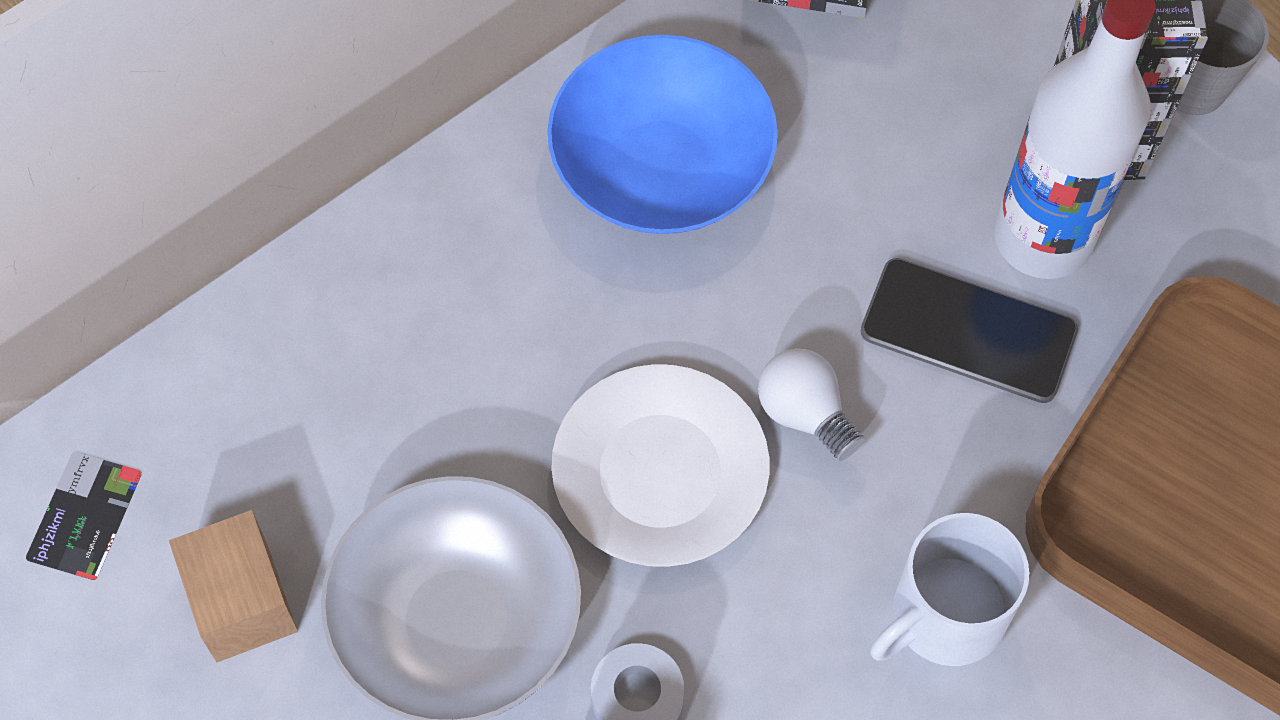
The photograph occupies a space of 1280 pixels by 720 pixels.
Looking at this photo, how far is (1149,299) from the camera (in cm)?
155.2

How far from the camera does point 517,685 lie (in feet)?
4.611

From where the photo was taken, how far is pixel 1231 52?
63.33 inches

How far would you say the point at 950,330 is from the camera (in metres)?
1.531

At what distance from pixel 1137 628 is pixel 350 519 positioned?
555 millimetres

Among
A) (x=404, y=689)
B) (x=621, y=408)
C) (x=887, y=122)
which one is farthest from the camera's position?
(x=887, y=122)

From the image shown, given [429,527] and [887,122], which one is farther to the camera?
[887,122]

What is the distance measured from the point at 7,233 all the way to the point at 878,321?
0.651m

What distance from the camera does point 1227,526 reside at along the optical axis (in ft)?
4.833

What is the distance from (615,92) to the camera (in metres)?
1.605

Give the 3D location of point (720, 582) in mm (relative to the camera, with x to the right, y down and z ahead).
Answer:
(56, 155, 1457)

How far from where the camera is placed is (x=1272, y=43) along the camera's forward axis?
2.668m

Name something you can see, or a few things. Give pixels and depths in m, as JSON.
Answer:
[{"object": "cup", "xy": [1227, 50], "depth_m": 1.611}, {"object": "bottle", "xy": [1077, 148], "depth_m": 1.392}]

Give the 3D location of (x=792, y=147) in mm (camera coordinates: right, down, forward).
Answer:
(117, -164, 1606)

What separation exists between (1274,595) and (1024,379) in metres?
0.230

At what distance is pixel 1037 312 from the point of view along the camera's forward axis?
1.538 meters

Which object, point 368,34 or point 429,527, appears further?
point 368,34

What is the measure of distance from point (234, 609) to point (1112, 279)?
685mm
